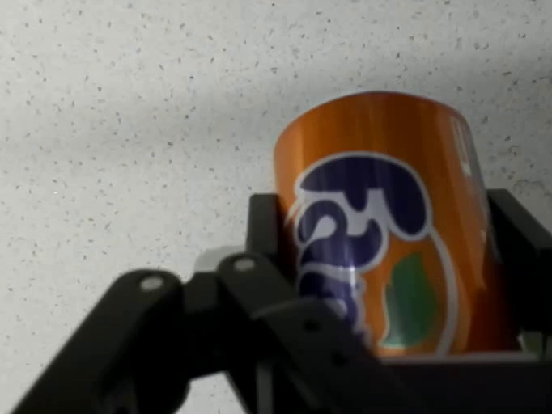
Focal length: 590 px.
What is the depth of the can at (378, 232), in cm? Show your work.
Physical span ≈ 4.9 cm
Endpoints: (293, 251), (488, 209)
Span in pixels = √((488 - 293)² + (251 - 209)²) = 199 px
Depth = focal length × physical span / span in pixels = 590 × 4.9 / 199 = 14.5 cm
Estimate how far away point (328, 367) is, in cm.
8.4
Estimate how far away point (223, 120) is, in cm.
33.1
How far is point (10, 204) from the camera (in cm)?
37.2
